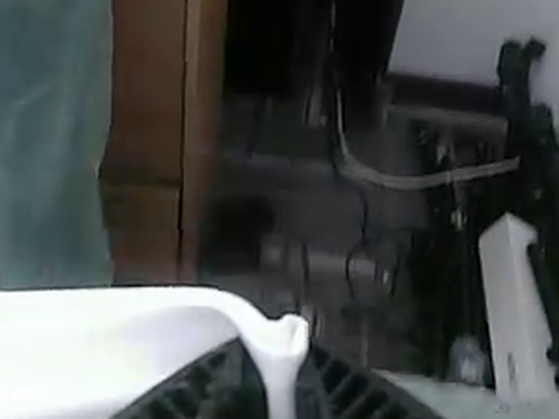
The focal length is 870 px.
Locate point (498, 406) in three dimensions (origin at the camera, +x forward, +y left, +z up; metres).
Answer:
(0.367, -0.094, -0.084)

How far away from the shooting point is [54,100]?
83.3 cm

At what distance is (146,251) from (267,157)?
0.295 meters

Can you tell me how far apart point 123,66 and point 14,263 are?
0.280m

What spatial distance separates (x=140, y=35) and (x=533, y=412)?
782 millimetres

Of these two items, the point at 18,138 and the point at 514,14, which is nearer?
the point at 18,138

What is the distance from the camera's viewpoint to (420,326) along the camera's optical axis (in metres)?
1.220

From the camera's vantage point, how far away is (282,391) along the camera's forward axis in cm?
12.2

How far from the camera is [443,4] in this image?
1.556m

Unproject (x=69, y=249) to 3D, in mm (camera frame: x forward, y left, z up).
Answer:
(929, 219, -42)

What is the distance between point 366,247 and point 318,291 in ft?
0.398

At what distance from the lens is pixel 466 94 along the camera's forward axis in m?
1.602

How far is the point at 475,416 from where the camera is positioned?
362mm

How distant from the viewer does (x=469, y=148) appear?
1.495m

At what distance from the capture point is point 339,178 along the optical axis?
1.415m

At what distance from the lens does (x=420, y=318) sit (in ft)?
4.033

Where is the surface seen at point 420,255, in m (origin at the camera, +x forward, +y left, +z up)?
(1.314, -0.214, -0.070)

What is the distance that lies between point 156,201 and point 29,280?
28.0cm

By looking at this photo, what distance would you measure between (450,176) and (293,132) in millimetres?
277
